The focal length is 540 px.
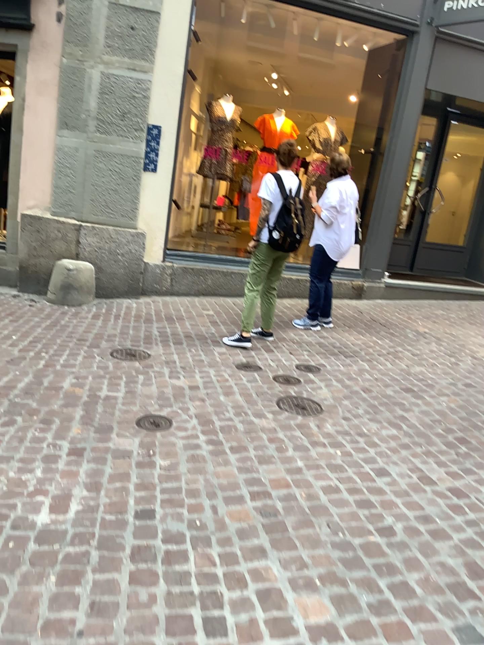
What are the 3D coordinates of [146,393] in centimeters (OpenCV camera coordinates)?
(-59, 48, 334)

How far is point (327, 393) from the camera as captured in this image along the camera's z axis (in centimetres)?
363

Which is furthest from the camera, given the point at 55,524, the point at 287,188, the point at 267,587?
the point at 287,188

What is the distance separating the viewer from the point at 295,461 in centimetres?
266

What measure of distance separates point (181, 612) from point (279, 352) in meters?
2.83

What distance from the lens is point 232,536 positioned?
6.70ft

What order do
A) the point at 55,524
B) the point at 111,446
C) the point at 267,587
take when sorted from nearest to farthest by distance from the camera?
the point at 267,587, the point at 55,524, the point at 111,446

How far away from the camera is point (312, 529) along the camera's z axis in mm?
2139

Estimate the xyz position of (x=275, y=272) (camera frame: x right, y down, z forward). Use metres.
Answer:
(0.28, -0.36, 4.47)

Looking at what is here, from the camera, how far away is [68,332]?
14.4ft

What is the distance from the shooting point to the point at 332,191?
15.6 ft

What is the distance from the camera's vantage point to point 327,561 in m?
1.95

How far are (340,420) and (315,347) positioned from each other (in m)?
1.44

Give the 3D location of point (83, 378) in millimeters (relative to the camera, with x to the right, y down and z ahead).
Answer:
(-1023, 405, 3479)

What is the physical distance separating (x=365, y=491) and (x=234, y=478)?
23.6 inches

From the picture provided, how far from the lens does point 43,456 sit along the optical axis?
249 cm

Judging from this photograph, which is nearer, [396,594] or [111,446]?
[396,594]

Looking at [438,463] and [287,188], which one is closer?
[438,463]

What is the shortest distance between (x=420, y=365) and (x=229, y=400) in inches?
72.7

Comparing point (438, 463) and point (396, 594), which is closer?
point (396, 594)

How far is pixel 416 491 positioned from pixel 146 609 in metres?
1.39

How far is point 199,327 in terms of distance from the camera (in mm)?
4820

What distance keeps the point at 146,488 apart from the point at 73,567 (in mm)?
539
